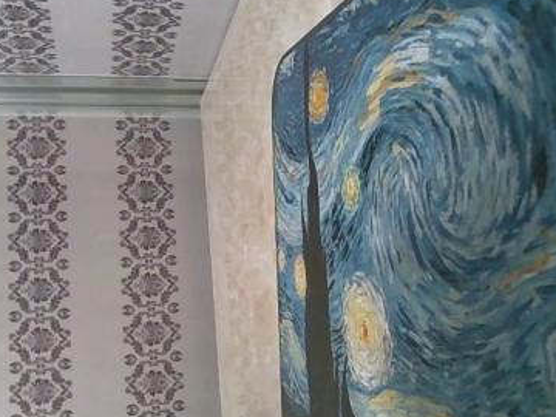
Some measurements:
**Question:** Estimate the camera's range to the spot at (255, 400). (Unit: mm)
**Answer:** It's 522 millimeters away.

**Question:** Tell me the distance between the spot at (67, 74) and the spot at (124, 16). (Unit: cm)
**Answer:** Around 15.3 centimeters.

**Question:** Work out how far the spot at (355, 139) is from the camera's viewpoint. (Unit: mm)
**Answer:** The depth is 127 millimeters.

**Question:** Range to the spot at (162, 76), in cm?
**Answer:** 77.1 centimeters.

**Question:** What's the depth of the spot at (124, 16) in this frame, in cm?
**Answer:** The spot at (124, 16) sits about 62.8 centimeters away.

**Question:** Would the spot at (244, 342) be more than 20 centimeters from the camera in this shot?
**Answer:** yep

